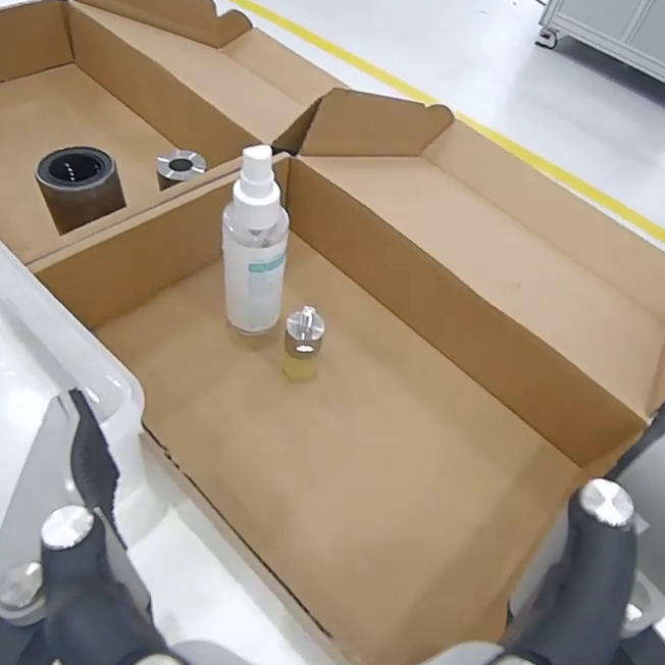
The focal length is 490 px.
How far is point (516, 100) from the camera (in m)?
2.03
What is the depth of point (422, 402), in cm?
35.1
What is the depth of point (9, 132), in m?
0.44
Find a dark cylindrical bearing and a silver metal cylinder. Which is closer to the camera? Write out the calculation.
Dark cylindrical bearing: pixel (78, 182), depth ≈ 31.7 cm
Silver metal cylinder: pixel (177, 166), depth ≈ 38.0 cm
Comparison: 31.7 < 38.0
Closer to the camera: dark cylindrical bearing
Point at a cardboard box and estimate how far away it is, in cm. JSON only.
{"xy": [137, 69], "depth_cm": 44.5}
